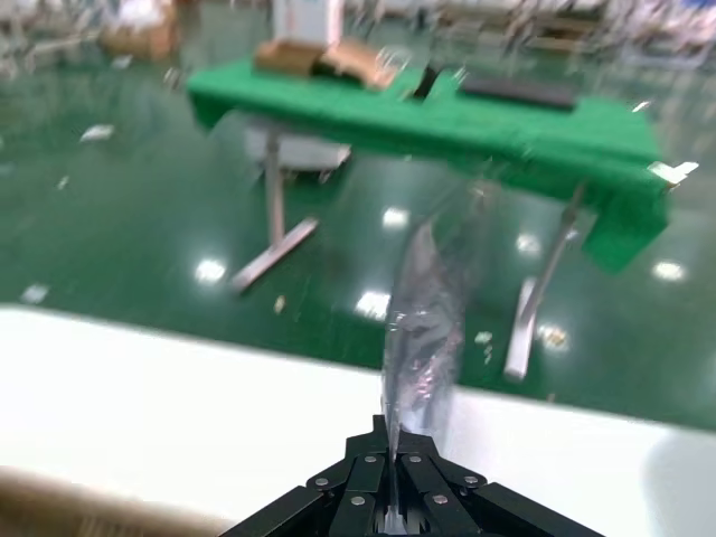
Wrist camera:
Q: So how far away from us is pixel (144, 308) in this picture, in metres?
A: Roughly 1.543 metres
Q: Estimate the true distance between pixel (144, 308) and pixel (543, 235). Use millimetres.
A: Roughly 1736 millimetres
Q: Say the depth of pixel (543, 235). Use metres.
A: Roughly 2.066 metres
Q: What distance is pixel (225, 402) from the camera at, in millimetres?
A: Roughly 396 millimetres
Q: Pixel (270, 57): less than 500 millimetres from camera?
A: No
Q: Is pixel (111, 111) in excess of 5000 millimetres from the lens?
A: No
